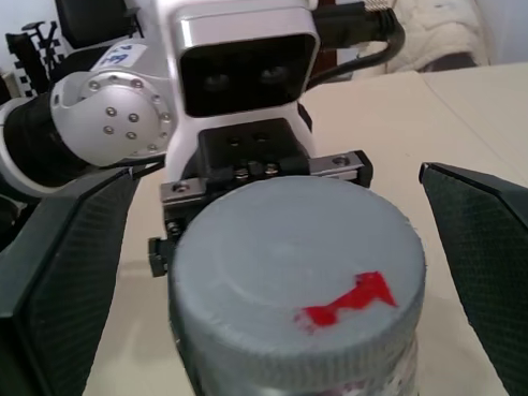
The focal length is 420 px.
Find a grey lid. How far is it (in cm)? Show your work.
Position in the image: (297, 290)
Opposite edges: (169, 289), (424, 289)
Size in the image = 424 - 169 = 255 px
True size ≈ 4.4 cm
Depth = focal length · true size / size in the image = 420 · 4.4 / 255 = 7.2 cm
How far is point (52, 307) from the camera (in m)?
0.061
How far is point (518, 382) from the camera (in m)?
0.068
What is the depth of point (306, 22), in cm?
11.9
